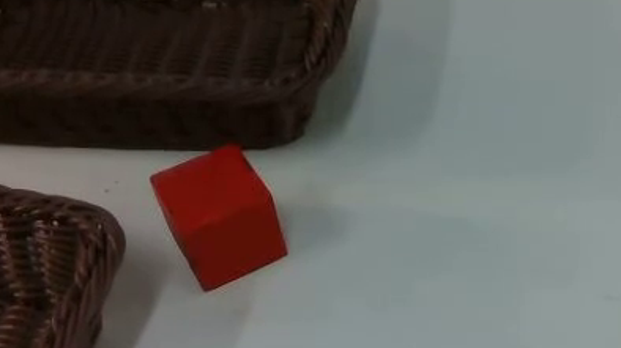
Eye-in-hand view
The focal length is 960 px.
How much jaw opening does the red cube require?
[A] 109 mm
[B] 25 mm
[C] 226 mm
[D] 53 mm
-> D
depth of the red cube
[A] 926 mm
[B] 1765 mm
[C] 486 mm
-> C
